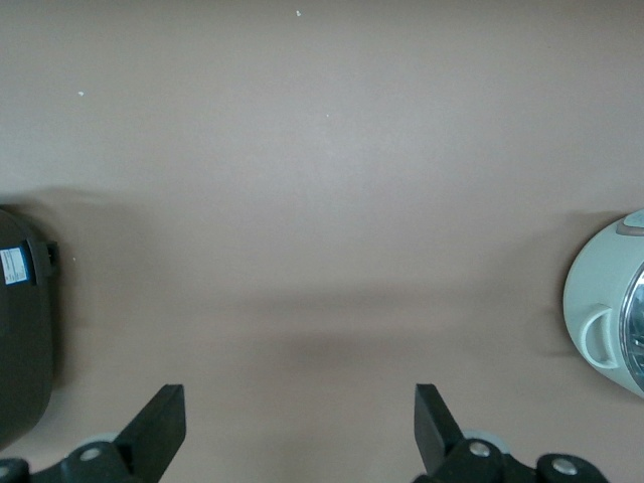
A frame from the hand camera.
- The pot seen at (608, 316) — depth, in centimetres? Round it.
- 44 cm, roughly.
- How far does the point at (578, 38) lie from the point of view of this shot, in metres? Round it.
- 0.52 m or so.
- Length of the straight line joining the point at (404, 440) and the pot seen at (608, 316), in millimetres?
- approx 336 mm
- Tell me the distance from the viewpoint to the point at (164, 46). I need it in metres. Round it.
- I'd estimate 0.55 m.
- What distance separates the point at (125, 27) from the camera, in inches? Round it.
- The point at (125, 27) sits about 21 in away.
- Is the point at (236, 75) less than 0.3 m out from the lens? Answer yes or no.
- no
